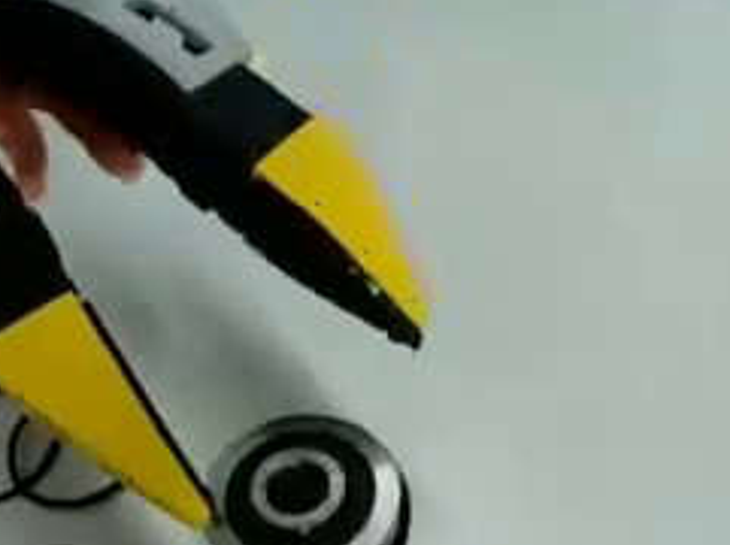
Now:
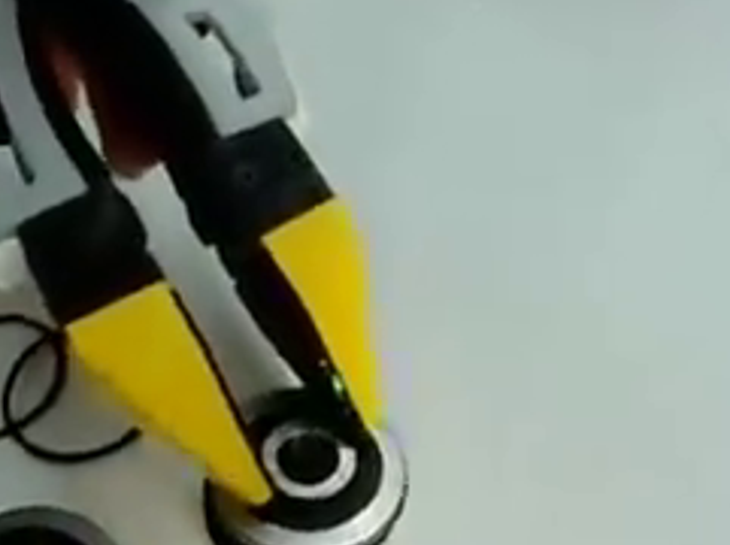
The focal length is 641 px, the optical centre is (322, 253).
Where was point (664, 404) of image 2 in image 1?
[655, 337]
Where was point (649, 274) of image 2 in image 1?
[618, 215]
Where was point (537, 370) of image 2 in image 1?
[519, 331]
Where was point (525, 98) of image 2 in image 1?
[469, 77]
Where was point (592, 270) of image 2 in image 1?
[559, 225]
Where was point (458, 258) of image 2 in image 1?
[424, 242]
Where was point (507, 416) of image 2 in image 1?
[495, 381]
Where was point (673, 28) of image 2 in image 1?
out of view
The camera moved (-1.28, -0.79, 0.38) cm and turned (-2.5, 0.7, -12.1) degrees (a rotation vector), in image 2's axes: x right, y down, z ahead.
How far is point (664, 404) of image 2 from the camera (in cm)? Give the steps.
Match in image 1: (655, 337)
Lens distortion: too large to triangulate
Depth by eye ≈ 16.6 cm
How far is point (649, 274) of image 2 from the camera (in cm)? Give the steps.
Match in image 1: (618, 215)
Lens distortion: too large to triangulate
Depth by eye ≈ 21.0 cm
